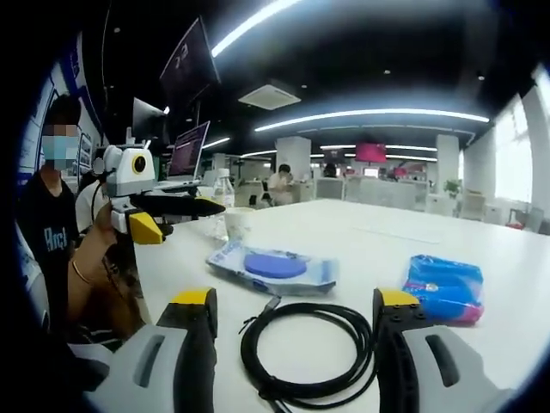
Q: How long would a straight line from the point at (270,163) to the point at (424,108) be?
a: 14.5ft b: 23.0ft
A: a
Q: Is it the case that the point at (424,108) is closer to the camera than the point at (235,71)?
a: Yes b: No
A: b
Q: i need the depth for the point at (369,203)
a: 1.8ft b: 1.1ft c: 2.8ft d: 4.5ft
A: d
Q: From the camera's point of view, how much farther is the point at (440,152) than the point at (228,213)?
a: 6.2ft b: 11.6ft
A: b
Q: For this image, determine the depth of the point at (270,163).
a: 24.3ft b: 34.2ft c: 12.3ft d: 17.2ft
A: d
